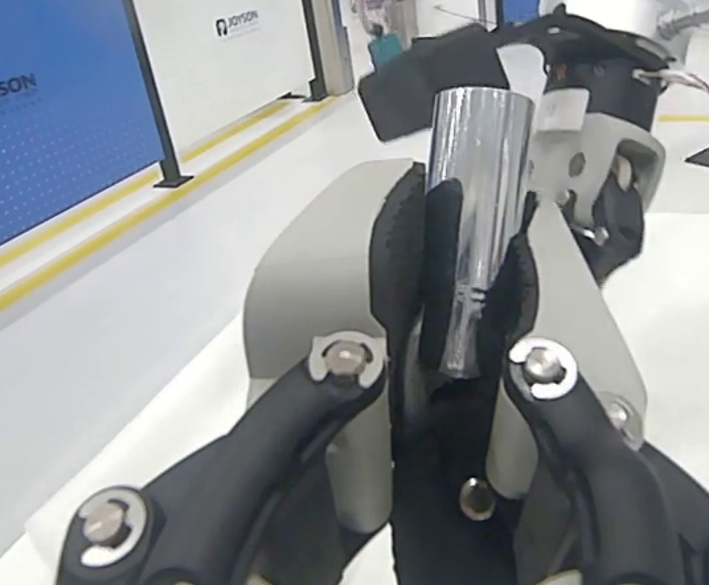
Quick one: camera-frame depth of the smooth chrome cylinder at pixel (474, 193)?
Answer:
0.11 meters
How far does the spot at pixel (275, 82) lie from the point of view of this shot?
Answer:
3.70 meters
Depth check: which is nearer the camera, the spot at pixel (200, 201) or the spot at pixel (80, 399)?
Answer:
The spot at pixel (80, 399)
